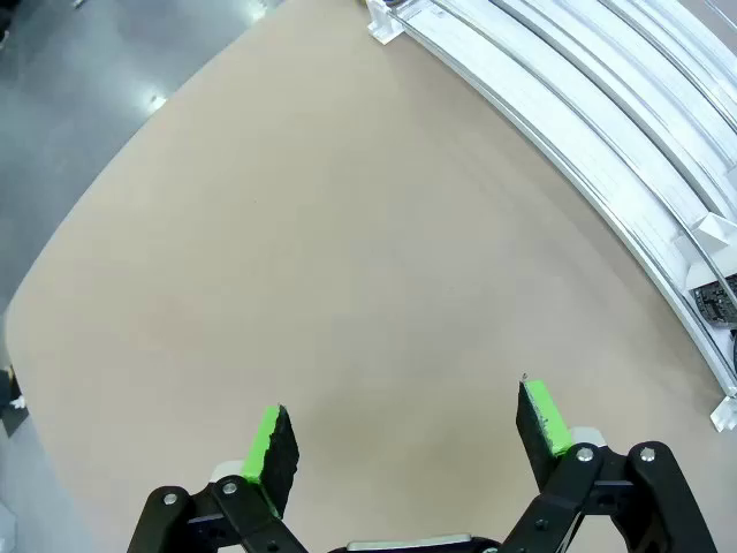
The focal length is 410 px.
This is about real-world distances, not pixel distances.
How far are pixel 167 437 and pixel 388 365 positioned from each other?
0.180 m

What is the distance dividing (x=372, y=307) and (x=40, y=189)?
2.042m

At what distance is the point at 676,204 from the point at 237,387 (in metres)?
0.317

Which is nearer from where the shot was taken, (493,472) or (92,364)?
(493,472)

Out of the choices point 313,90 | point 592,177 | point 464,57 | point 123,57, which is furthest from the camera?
point 123,57

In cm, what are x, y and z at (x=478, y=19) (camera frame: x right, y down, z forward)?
(7.5, -20.3, 25.2)

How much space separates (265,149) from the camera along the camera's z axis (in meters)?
0.279

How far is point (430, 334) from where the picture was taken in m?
0.247

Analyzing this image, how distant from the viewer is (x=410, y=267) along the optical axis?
0.828 feet

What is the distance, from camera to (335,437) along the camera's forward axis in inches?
9.94

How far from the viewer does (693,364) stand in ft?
0.695

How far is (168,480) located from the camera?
0.274m

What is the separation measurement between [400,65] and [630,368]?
0.255 metres

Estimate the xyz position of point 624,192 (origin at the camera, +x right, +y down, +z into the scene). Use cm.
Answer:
(15.5, -6.4, 22.2)

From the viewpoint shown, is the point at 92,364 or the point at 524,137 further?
the point at 92,364

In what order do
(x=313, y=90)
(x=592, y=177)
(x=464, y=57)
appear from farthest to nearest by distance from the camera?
(x=313, y=90) > (x=464, y=57) > (x=592, y=177)

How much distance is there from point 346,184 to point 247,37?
0.176 meters

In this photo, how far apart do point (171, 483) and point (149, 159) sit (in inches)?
10.35

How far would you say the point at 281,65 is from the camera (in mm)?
284

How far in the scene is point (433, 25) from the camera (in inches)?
10.13

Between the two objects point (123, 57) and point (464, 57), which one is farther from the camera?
point (123, 57)

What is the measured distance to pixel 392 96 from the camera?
0.264 meters

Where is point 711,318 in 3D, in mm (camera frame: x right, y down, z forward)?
(206, 14, 196)
